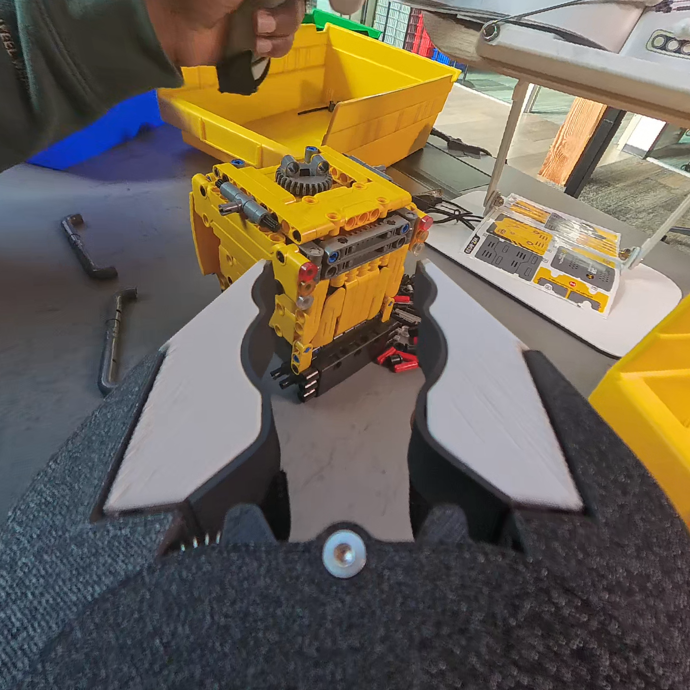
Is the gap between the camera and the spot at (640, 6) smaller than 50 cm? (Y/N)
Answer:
Y
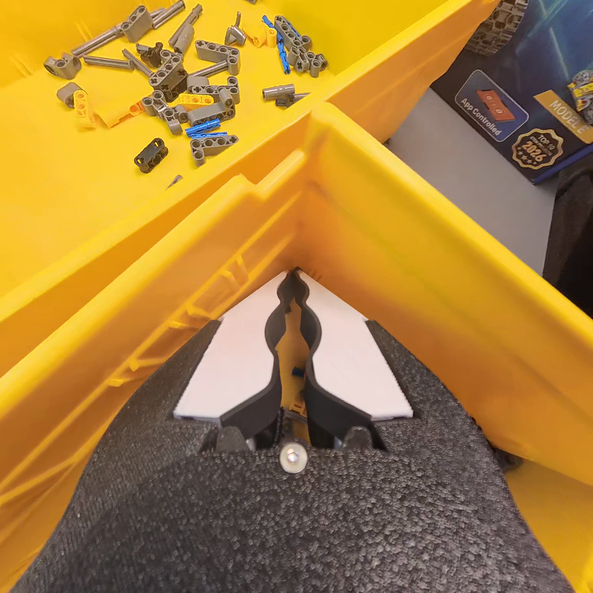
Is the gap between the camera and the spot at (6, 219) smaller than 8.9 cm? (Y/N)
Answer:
N
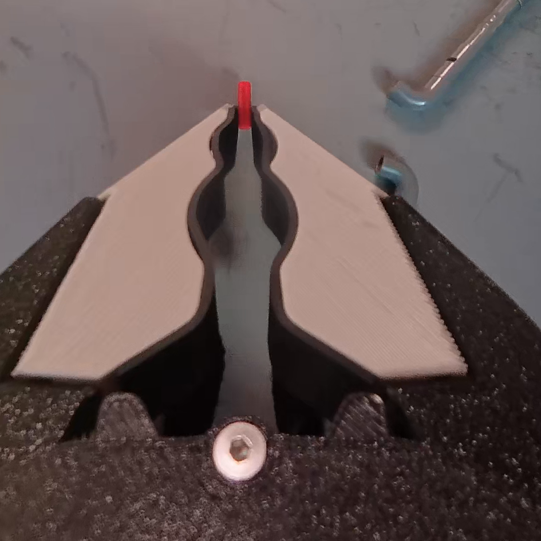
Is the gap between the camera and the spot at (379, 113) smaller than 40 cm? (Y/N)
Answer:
Y
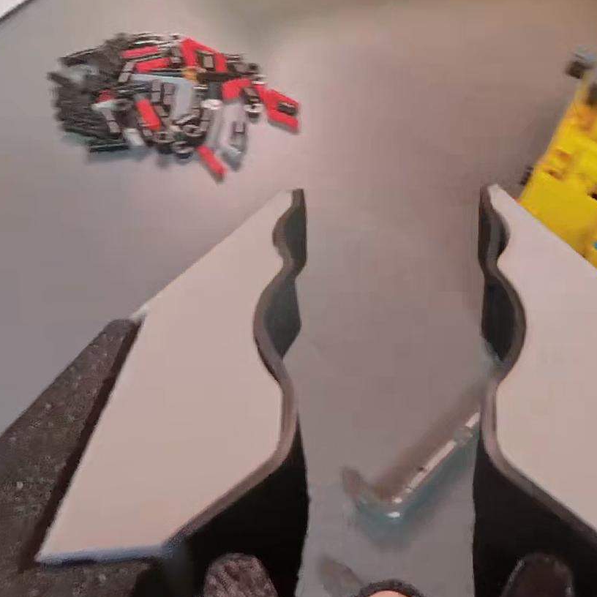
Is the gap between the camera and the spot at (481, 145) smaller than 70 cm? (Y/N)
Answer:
Y
